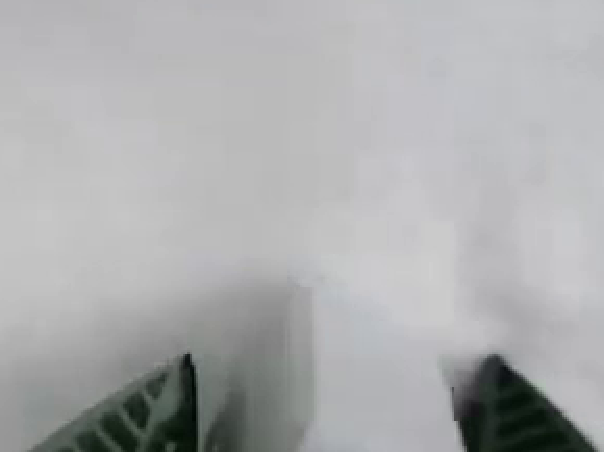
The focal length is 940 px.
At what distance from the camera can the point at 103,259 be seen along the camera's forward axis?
11.3 cm

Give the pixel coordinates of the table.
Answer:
[5,32]

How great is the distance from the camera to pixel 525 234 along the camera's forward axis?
111mm

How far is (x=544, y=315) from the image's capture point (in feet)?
0.38

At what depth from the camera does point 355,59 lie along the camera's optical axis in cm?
10.3

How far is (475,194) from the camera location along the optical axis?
0.360ft

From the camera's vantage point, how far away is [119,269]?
11.4 centimetres

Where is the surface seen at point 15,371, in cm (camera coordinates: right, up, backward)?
(-3.7, -1.9, -11.9)

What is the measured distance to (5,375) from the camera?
119 millimetres

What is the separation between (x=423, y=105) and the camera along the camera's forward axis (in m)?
0.11

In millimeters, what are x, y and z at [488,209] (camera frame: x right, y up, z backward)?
(21, 2, -110)

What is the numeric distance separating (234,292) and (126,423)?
21mm
